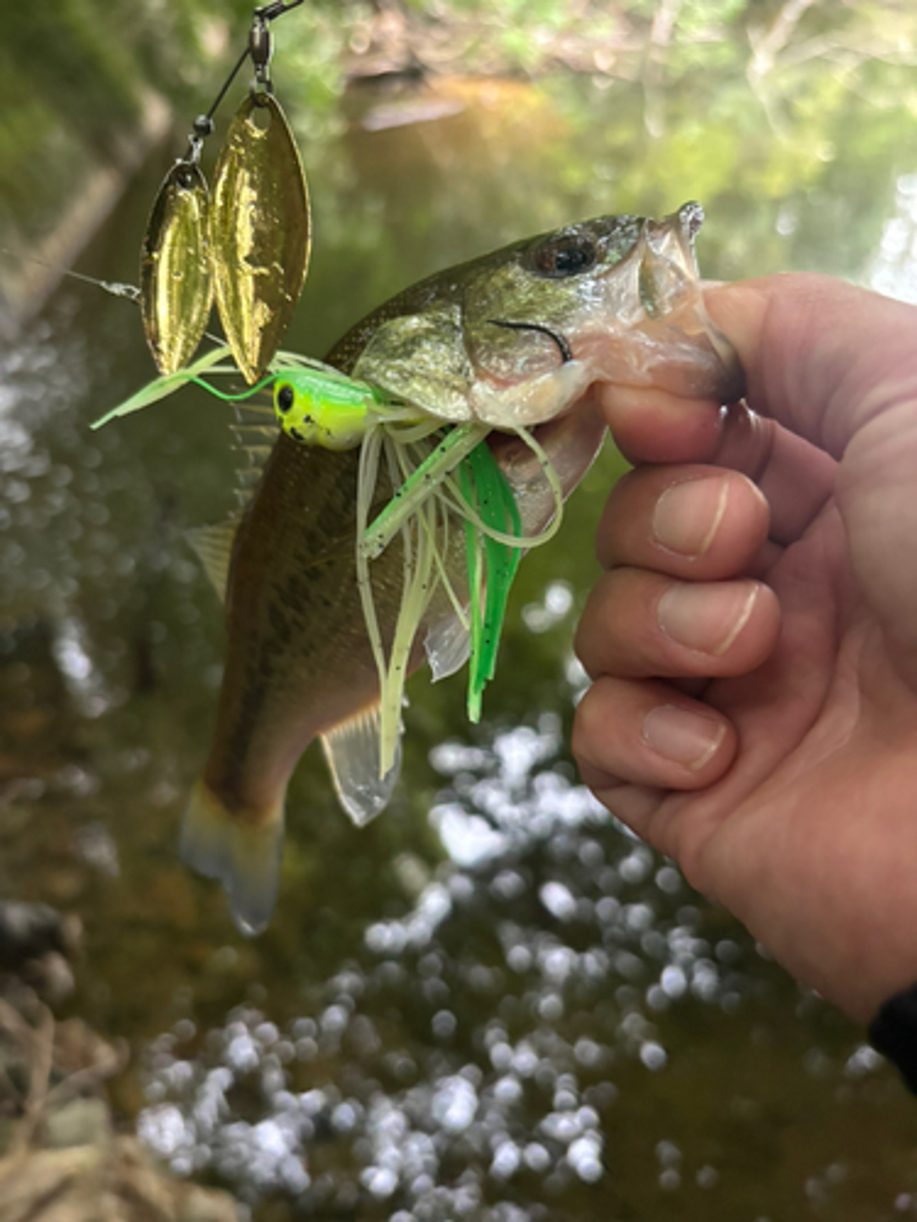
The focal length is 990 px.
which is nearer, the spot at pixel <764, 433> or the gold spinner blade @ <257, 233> The gold spinner blade @ <257, 233>
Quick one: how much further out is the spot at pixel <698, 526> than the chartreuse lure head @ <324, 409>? 0.029 m
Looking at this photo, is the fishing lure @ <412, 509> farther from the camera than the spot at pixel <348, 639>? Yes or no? No
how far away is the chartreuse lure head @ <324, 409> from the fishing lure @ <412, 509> 0.024 m
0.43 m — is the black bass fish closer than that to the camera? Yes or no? Yes
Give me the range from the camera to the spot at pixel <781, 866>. 0.191 m
